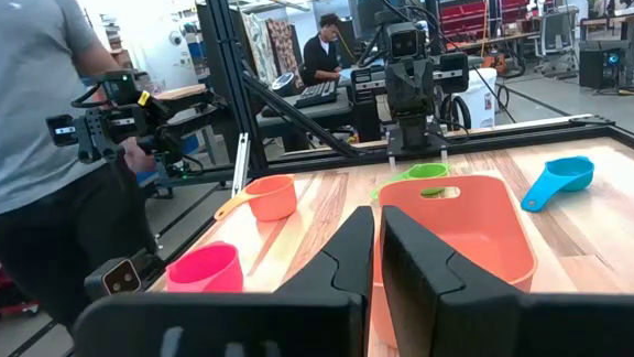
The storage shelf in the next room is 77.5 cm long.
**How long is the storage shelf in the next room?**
The storage shelf in the next room is 77.5 cm long.

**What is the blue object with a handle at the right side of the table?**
It is a blue plastic measuring cup or scoop.

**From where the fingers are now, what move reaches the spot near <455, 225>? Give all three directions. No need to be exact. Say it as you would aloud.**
Right twelve centimetres, then down seventeen centimetres, then forward twenty-nine centimetres

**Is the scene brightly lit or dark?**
The scene is brightly lit.

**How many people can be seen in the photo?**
Two people can be seen, one of them only partly.

